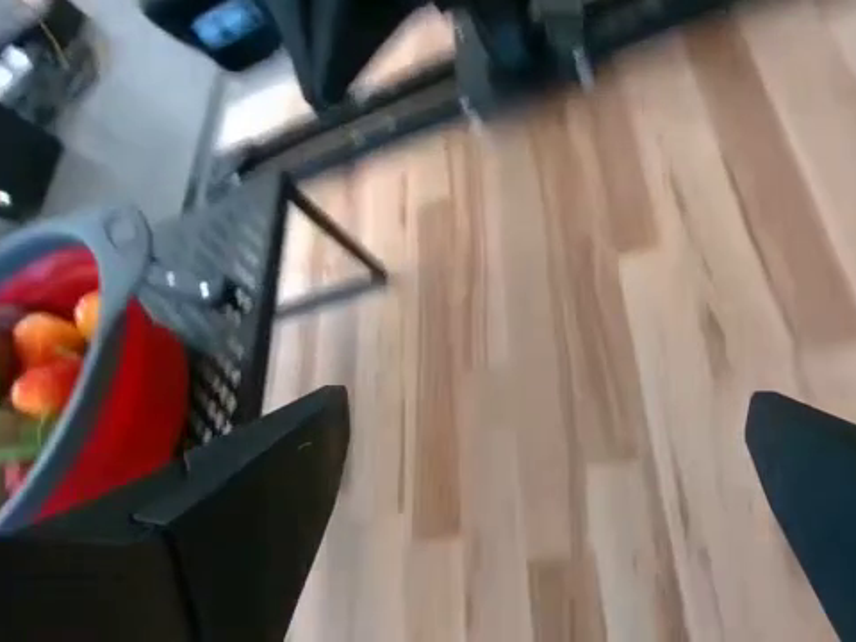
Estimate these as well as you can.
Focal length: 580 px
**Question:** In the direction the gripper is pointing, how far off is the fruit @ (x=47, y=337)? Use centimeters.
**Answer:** 17.8 cm

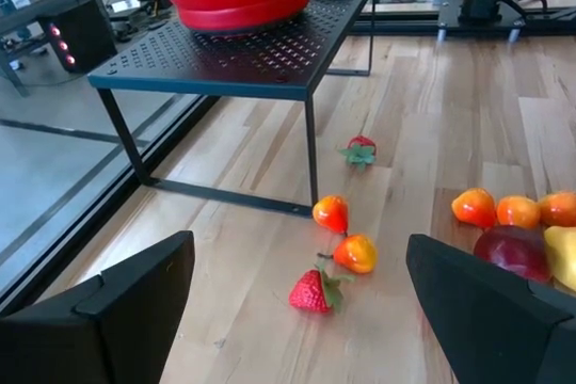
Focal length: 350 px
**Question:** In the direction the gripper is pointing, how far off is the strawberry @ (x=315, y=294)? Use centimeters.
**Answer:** 11.7 cm

